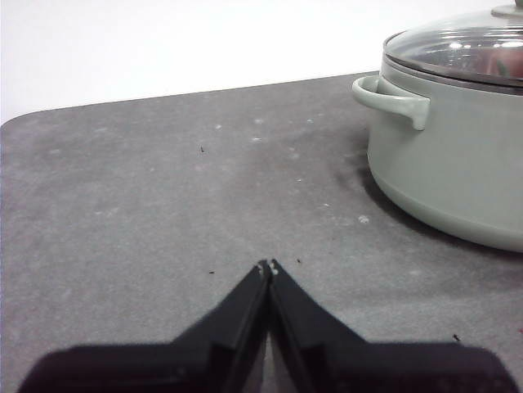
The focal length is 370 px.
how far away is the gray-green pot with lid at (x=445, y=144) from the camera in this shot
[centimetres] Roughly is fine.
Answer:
27cm.
